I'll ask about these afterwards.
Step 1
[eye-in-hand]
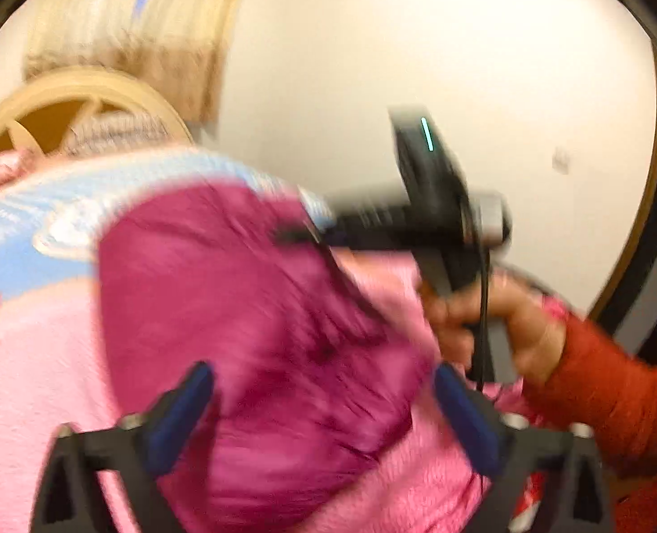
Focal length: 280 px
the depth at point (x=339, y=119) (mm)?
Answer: About 1574 millimetres
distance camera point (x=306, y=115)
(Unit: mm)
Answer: About 1738 millimetres
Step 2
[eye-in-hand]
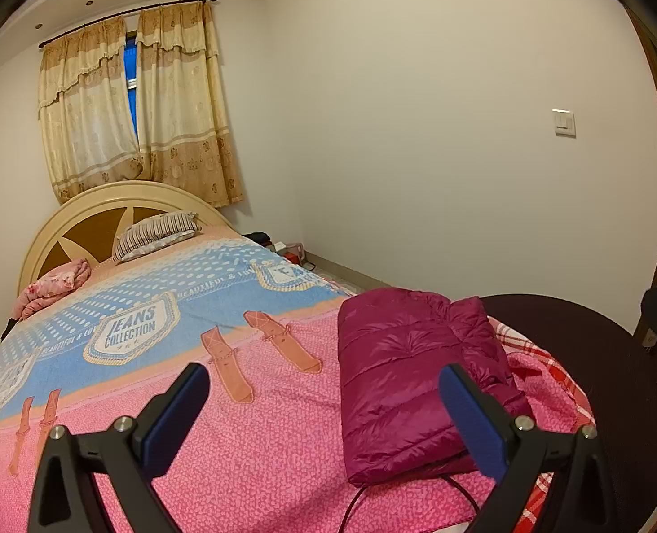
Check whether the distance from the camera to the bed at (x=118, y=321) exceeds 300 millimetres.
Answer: Yes
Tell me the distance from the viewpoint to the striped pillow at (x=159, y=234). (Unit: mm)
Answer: About 1480 millimetres
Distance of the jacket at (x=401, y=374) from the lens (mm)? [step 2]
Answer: About 295 millimetres
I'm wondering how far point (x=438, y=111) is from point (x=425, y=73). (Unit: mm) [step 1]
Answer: About 237 millimetres
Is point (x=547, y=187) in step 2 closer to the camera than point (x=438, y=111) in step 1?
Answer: Yes
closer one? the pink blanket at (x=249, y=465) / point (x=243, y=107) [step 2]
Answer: The pink blanket at (x=249, y=465)
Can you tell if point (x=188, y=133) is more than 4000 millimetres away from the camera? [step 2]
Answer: No
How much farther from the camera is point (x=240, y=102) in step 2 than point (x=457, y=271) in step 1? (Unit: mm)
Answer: 1691 millimetres
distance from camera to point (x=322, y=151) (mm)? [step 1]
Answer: About 1742 millimetres
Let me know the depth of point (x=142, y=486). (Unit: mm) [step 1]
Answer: About 35 millimetres
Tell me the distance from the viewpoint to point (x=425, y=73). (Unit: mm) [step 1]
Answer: About 1125 millimetres
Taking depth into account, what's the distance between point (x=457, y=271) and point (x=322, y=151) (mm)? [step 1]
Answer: About 1767 millimetres
